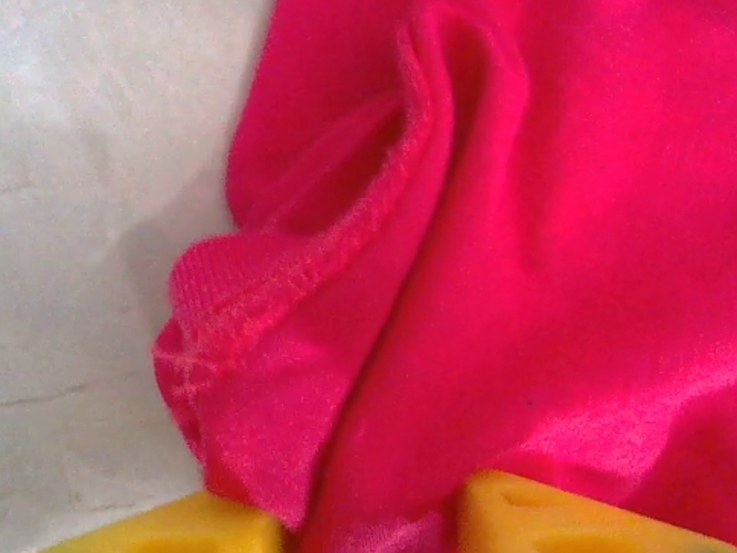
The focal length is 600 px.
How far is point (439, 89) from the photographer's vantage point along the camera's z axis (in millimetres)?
88

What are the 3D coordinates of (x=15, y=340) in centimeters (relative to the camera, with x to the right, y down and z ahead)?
(-5.6, 1.0, 9.5)

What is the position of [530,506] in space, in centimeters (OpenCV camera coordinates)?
(2.0, 2.9, 7.5)

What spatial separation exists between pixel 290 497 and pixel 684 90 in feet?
0.309

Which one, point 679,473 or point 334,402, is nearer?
point 334,402

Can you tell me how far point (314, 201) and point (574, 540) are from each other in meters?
0.059

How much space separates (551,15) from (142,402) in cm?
9.5

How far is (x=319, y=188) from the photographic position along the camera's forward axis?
0.095m

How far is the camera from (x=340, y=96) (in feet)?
0.347

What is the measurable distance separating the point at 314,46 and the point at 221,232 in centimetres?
3.7

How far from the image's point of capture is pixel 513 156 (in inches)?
3.64

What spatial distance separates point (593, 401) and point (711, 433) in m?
0.033

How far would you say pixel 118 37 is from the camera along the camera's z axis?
3.82 inches

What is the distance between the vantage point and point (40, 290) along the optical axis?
0.096 meters

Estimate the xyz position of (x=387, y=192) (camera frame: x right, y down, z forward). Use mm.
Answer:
(3, -12, 85)

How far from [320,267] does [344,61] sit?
4.4 centimetres

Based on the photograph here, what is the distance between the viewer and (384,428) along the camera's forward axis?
8.3 centimetres

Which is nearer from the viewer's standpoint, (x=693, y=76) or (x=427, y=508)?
(x=427, y=508)

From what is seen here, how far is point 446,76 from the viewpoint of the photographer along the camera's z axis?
9.0cm

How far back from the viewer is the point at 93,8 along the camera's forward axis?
0.095 meters

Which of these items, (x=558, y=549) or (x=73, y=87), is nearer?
(x=558, y=549)
